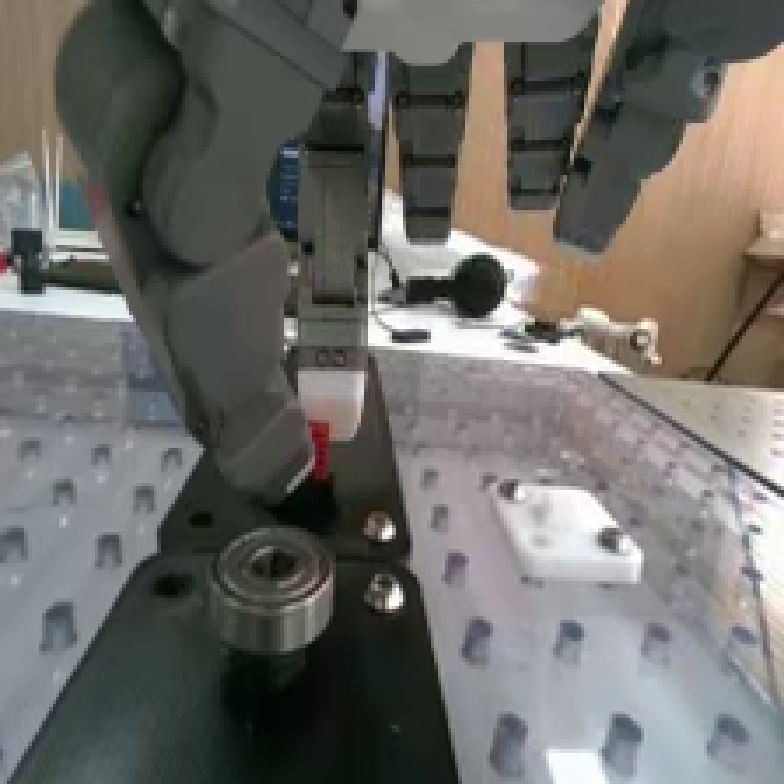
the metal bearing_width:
0.02m
